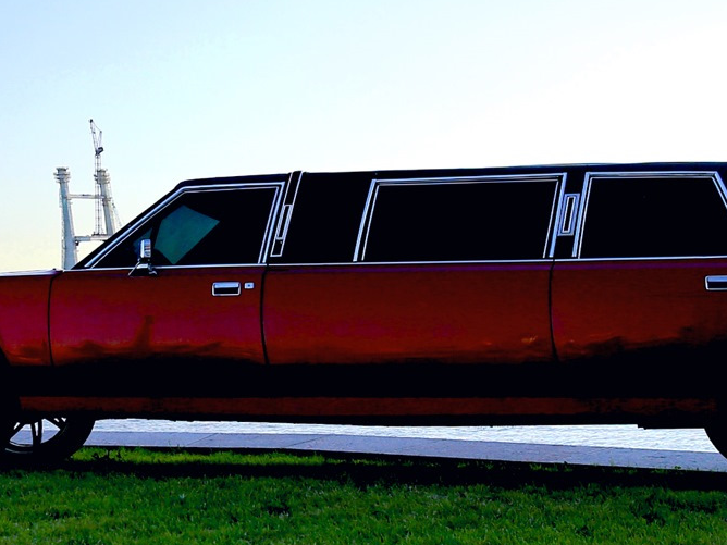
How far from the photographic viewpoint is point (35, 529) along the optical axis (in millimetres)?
5753

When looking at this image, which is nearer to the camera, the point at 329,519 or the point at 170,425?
the point at 329,519

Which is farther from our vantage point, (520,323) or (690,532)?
(520,323)

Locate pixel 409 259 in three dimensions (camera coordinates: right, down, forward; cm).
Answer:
(26, -8, 789)

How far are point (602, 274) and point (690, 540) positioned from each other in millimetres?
2109

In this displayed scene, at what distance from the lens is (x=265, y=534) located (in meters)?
5.82

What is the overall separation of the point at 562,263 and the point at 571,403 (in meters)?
0.80

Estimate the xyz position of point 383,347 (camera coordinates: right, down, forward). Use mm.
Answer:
(102, 437, 7685)

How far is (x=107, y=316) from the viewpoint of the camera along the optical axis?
7953mm

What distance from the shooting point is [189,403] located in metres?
7.91

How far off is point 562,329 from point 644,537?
1.92 meters

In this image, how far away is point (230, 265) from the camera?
7943 millimetres

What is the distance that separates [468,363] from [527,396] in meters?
0.38

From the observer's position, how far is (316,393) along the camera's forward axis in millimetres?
7762

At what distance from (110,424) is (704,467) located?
10909mm

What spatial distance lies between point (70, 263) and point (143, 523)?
115 inches

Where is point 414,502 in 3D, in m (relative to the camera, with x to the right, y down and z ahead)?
(0.25, 1.20, 6.95)

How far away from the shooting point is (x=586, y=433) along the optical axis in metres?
17.8

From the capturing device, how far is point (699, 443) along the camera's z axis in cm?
1491

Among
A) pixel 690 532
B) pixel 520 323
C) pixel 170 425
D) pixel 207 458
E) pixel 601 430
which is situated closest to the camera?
pixel 690 532

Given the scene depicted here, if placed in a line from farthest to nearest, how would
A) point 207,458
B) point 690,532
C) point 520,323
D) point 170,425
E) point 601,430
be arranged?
point 601,430, point 170,425, point 207,458, point 520,323, point 690,532

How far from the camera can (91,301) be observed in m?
7.97
